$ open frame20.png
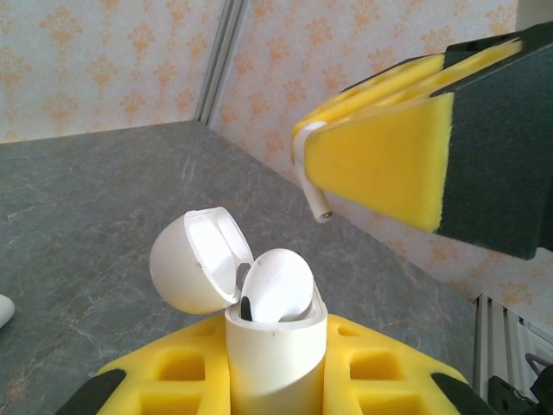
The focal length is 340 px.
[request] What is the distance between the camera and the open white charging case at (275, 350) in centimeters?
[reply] 6.1 cm.
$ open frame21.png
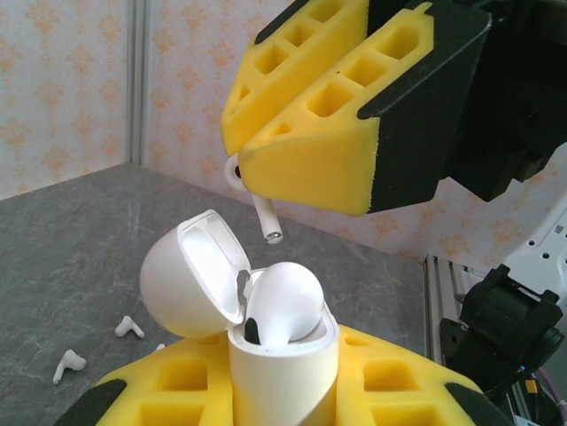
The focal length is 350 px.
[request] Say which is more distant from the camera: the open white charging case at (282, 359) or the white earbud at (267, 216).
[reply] The white earbud.
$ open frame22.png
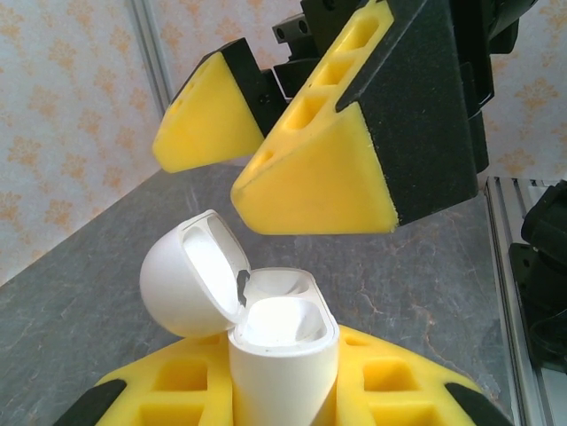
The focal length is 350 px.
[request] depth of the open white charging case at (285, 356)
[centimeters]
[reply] 5.6 cm.
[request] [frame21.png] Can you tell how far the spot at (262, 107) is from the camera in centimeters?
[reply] 10.9 cm.
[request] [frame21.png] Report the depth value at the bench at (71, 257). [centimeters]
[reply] 48.7 cm.
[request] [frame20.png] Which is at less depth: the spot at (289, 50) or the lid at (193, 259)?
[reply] The lid at (193, 259).
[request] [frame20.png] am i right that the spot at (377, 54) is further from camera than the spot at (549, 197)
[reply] Yes.
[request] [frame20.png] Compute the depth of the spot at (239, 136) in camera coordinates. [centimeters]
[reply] 83.0 cm.
